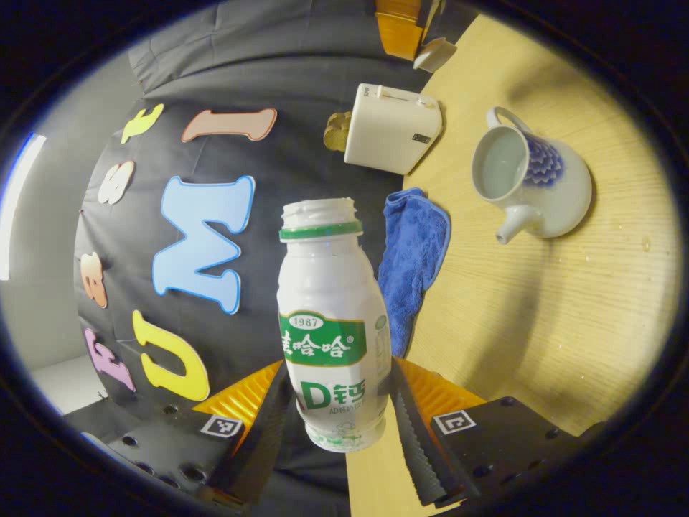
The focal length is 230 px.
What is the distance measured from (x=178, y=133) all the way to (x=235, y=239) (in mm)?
523

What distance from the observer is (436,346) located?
0.274 m

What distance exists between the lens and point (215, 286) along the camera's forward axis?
52.7 centimetres

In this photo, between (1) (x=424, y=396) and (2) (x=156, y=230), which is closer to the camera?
(1) (x=424, y=396)

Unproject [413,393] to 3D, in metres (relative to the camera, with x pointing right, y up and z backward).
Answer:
(0.035, -0.076, -0.092)

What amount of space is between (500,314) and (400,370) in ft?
0.442

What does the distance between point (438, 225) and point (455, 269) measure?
7.8 centimetres

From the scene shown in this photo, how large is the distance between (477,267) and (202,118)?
0.877 meters

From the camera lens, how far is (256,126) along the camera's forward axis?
53.2 cm

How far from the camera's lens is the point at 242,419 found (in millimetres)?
67

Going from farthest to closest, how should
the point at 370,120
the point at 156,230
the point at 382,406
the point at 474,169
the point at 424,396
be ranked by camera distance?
the point at 156,230
the point at 370,120
the point at 474,169
the point at 382,406
the point at 424,396

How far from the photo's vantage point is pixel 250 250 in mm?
533

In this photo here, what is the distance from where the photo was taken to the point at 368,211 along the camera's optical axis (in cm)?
55.3

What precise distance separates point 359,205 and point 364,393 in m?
0.507

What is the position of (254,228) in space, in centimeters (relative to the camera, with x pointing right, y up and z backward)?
(-22.2, 8.5, -53.3)

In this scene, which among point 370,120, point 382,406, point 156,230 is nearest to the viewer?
point 382,406

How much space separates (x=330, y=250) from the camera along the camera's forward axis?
96 millimetres

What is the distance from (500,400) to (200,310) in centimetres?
66.1

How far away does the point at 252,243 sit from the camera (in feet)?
1.750

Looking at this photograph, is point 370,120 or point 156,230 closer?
point 370,120

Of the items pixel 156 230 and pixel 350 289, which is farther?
pixel 156 230

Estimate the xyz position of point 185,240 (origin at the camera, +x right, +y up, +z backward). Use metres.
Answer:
(-0.433, 0.059, -0.519)

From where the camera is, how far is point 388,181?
0.556 metres
